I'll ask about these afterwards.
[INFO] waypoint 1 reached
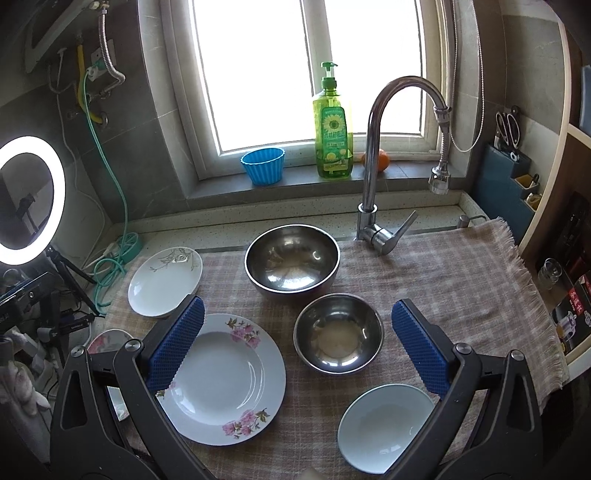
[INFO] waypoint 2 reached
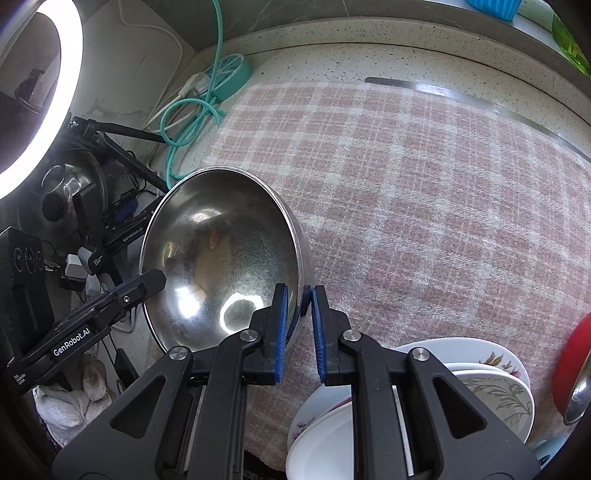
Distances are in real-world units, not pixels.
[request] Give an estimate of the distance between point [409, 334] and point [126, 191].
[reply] 529 millimeters
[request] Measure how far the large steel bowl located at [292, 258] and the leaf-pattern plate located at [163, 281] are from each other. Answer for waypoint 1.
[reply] 283 millimeters
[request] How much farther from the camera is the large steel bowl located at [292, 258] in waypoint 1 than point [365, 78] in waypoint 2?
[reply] 145 millimeters
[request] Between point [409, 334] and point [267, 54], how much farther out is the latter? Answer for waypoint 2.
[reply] 189 millimeters
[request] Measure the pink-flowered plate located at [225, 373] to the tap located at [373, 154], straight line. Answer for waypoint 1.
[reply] 401 millimeters
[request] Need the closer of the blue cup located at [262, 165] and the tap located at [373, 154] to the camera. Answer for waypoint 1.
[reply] The tap
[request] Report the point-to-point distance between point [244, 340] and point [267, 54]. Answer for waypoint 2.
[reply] 454 millimeters
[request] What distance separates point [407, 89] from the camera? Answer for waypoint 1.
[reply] 529 millimeters
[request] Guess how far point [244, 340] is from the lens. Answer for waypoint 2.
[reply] 74 millimeters
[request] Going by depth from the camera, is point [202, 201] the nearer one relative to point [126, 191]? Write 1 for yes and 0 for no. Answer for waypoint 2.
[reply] 1
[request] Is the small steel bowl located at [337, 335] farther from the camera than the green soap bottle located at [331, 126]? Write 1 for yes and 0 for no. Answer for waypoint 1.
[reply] 0
